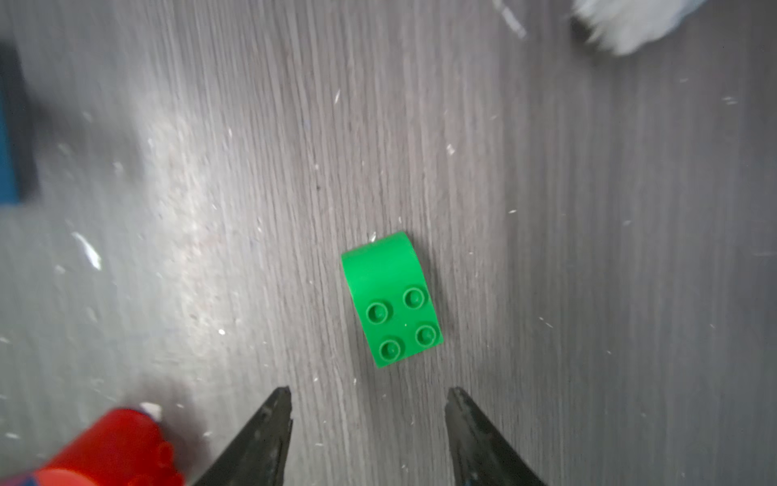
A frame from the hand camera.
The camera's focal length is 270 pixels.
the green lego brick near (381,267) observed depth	114mm
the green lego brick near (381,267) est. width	31mm
